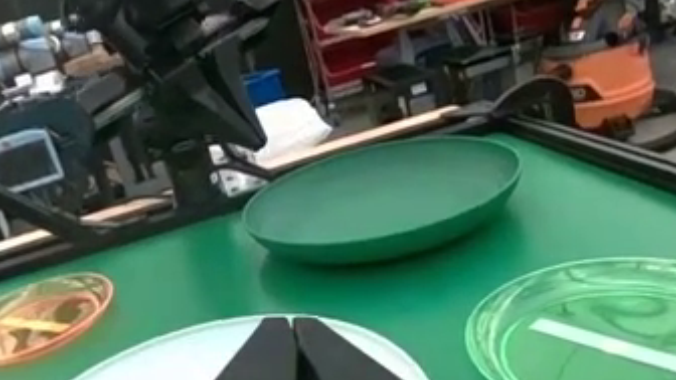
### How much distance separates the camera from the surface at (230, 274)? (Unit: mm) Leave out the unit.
569

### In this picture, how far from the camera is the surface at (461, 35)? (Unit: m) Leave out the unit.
3.137

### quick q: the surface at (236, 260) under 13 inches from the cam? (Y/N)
N

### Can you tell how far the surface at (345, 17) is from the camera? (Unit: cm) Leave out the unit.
345.8

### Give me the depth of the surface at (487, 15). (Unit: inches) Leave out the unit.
131.6

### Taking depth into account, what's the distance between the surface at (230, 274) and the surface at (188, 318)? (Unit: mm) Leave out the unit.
73

